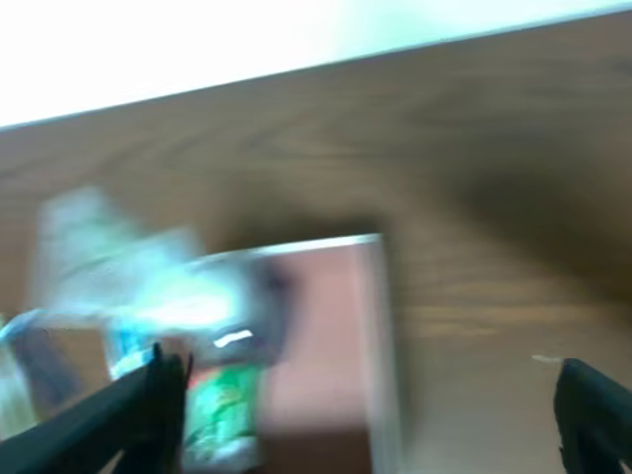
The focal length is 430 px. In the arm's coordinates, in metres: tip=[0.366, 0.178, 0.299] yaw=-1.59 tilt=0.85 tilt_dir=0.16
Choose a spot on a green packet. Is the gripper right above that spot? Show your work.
Green packet: pixel (220, 435)
Going straight down, the gripper lands at: (443, 410)
Gap right in the image ≈ -0.189 m
Gap up in the image ≈ -0.021 m
Image right, in the arm's axes = (cos(yaw), sin(yaw)) = (cos(-1.59), sin(-1.59)) = (-0.019, -1.000)
Image up, in the arm's axes = (-sin(yaw), cos(yaw)) = (1.000, -0.019)
Move = gap right × image right + gap up × image up = -0.189 × (-0.019, -1.000) + (-0.021) × (1.000, -0.019) = (-0.017, 0.189) m
New position = tip + move = (0.366, 0.178) + (-0.017, 0.189) = (0.349, 0.367) m
Length of the move = √((-0.017)² + 0.189²) = 0.190 m
Lined up (within 0.02 m)? 0.190 ≥ 0.02, so no
